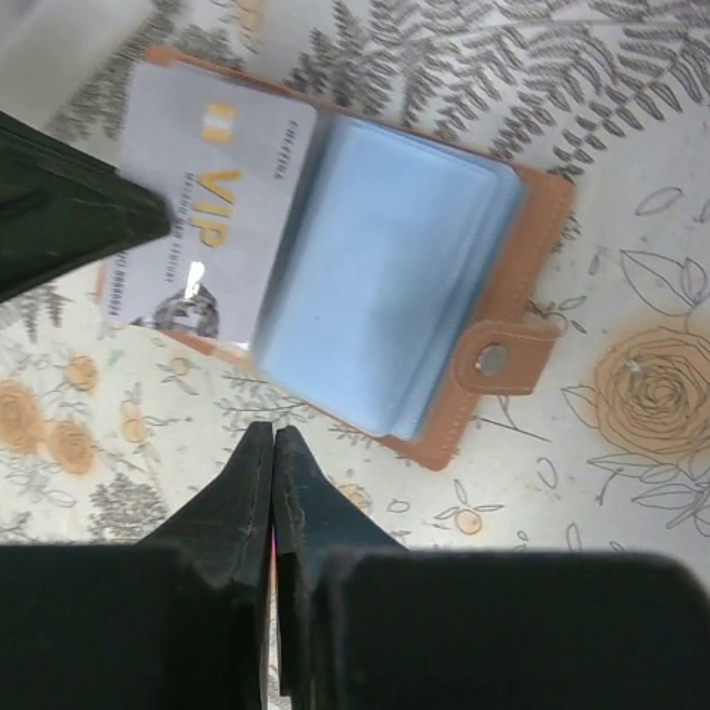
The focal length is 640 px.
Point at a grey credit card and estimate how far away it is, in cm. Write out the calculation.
Position in the image: (218, 136)
Edges: (179, 330), (227, 80)
Span in pixels = √((227 − 179)² + (330 − 80)²) = 255 px
True span ≈ 8.2 cm
Distance from the camera = focal length × true span ÷ span in pixels = 640 × 8.2 ÷ 255 = 20.6 cm
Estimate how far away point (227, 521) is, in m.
0.088
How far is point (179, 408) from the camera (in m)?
0.281
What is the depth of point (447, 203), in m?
0.200
